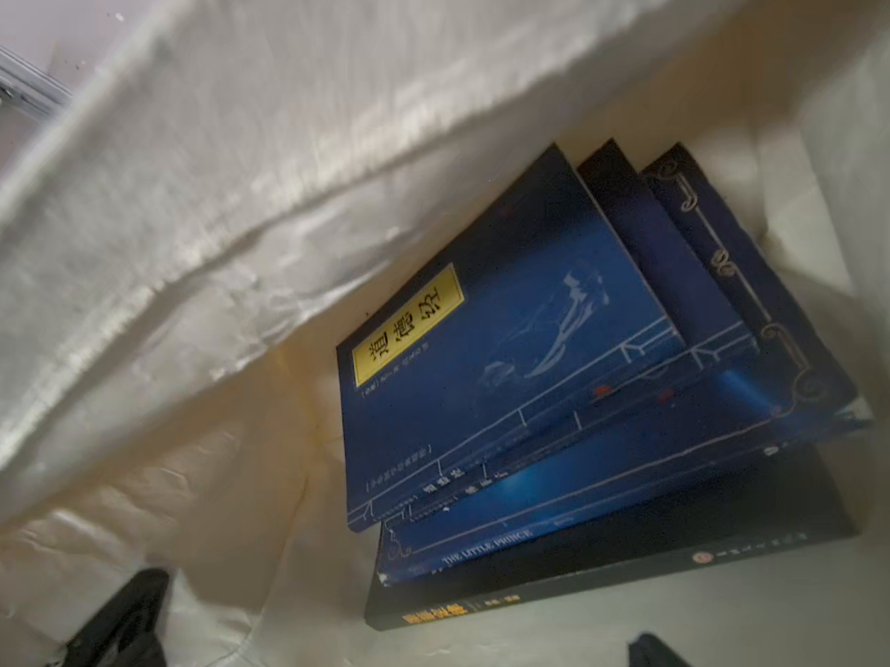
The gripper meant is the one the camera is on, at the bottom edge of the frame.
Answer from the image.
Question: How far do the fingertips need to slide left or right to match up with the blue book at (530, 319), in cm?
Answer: About 6 cm to the right.

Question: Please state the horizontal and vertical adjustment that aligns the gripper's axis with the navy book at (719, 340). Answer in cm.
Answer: Move the gripper 12 cm to the right and 2 cm up.

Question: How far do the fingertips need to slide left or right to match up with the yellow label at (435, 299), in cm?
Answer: About 2 cm to the right.

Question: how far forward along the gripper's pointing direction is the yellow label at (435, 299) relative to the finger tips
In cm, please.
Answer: About 22 cm, forward only.

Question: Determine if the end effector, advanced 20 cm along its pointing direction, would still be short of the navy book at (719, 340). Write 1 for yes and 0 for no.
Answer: 0

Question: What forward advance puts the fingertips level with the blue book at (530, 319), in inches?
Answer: About 6 in, forward only.

